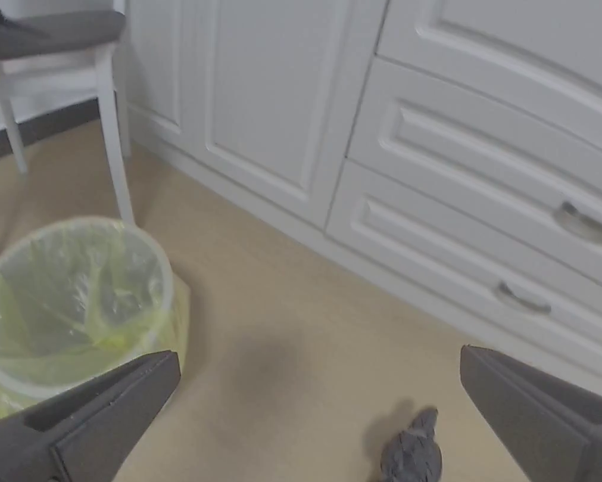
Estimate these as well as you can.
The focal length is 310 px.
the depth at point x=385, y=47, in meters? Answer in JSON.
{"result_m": 0.379}

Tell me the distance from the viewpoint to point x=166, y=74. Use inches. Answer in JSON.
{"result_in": 25.8}

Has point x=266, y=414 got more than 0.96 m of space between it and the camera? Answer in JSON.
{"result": false}

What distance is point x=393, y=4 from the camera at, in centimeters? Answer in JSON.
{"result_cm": 33.7}

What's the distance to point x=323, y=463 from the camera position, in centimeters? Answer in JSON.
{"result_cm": 40.7}

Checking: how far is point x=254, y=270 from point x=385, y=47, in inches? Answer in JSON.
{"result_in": 19.1}

